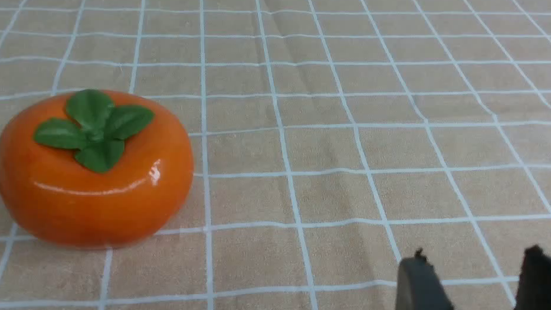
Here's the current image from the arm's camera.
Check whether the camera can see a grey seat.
no

depth of the orange persimmon near (92, 181)
Answer in a sentence.
In camera coordinates, the orange persimmon near (92, 181) has a depth of 22.6 centimetres.

Roughly how much farther back than the point at (12, 162) is the point at (310, 14)? Answer in a sentence.
Relative to the point at (12, 162), the point at (310, 14) is further back by 22.9 centimetres.

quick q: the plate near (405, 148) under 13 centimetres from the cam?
I can't spot any plate.

